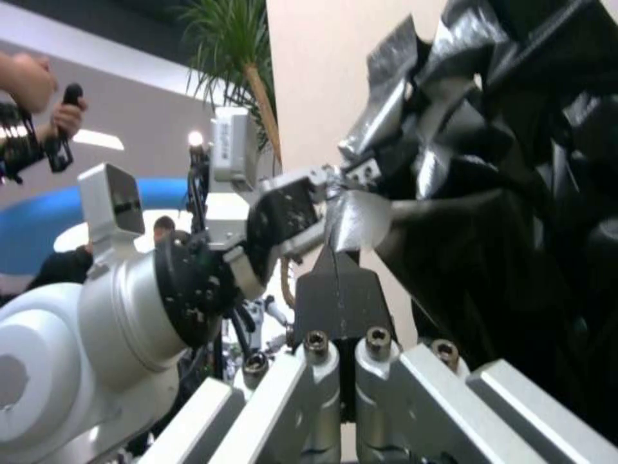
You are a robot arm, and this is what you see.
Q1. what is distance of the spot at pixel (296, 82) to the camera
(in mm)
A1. It's about 814 mm away.

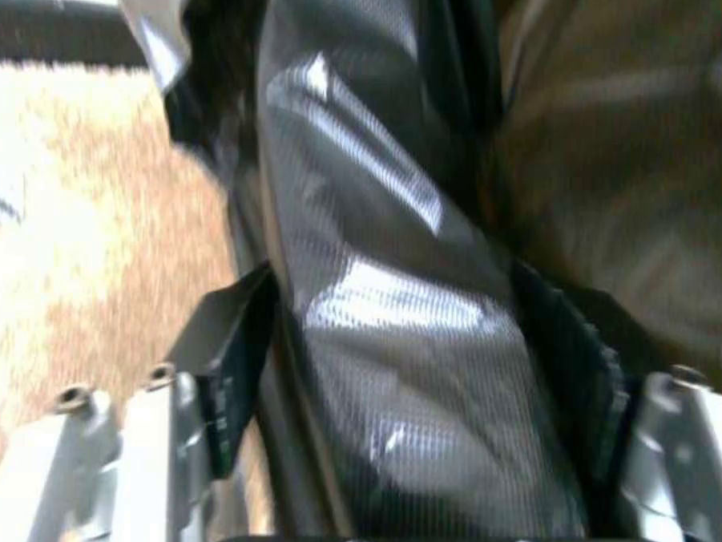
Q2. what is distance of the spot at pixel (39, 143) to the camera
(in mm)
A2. It's about 304 mm away.

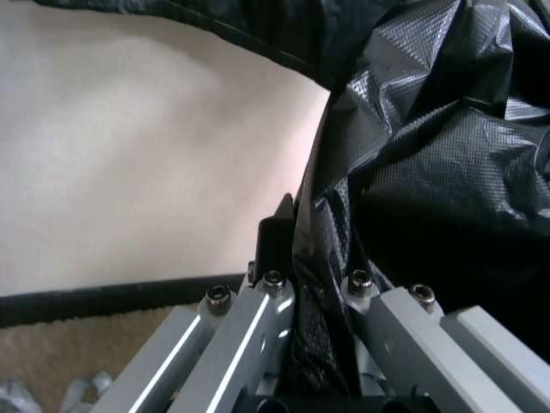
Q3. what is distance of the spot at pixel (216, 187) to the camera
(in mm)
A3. It's about 360 mm away.

